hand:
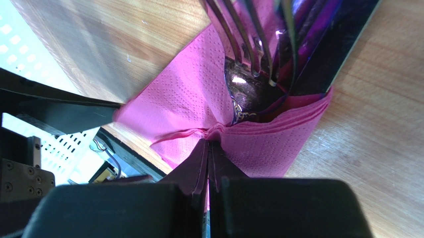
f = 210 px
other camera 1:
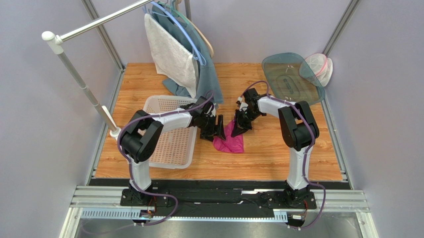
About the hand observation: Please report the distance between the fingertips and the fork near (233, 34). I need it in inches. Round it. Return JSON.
{"result_in": 3}
